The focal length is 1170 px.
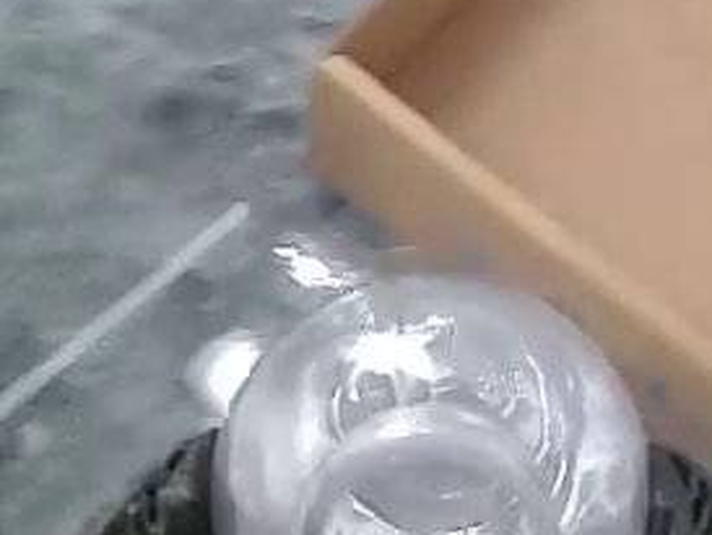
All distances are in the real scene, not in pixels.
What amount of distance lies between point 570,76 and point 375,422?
0.707 ft

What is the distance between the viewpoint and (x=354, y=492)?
11.7 centimetres

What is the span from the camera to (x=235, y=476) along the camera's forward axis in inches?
4.80

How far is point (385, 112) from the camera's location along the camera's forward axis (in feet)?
0.80

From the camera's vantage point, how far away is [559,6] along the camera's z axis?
32.2cm

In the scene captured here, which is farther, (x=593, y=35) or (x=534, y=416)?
(x=593, y=35)

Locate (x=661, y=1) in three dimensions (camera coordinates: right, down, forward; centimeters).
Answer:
(8.5, -7.5, 32.3)

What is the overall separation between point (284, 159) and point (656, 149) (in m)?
0.10

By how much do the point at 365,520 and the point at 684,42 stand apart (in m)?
0.24

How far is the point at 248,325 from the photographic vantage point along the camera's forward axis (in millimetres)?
277

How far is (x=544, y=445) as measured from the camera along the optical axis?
117mm

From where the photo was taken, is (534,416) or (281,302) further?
(281,302)

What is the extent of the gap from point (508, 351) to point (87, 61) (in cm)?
20.1

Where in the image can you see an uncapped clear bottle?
(427,497)

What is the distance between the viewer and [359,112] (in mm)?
250

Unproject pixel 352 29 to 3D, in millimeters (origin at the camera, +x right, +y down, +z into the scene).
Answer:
(-1, -52, 259)

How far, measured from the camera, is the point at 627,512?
0.384ft
